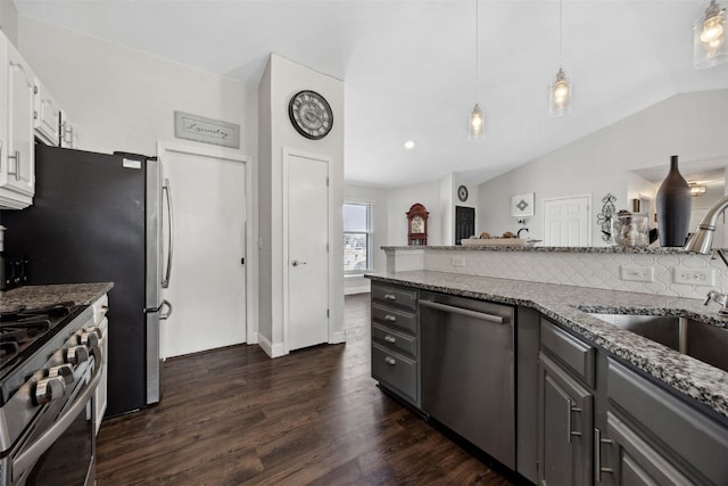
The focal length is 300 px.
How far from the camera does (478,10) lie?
263cm

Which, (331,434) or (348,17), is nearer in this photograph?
(331,434)

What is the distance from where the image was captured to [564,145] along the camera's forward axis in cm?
577

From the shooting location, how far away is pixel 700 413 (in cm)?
55

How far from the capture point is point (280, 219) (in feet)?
9.57

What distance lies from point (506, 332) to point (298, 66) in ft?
10.1

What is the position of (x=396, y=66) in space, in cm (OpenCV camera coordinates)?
(35, -190, 319)

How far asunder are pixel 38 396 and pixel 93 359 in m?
0.45

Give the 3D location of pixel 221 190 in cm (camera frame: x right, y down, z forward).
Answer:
(-149, -55, 310)

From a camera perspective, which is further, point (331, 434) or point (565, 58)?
point (565, 58)

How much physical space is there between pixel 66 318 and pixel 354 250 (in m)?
5.54

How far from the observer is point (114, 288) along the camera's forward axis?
182cm

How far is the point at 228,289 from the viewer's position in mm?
3137

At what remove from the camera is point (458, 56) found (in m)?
3.17

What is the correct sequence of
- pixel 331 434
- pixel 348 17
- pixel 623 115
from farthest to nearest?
pixel 623 115 > pixel 348 17 > pixel 331 434

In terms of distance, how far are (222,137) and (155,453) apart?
272 centimetres

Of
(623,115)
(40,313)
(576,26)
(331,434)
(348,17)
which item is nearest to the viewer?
(40,313)

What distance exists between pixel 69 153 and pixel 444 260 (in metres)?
2.52

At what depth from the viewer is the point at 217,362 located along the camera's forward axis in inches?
107

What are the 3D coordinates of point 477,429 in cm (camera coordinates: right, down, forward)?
(57, 94, 149)

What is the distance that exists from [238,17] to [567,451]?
11.2 ft

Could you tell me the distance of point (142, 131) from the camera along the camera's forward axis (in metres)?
2.70
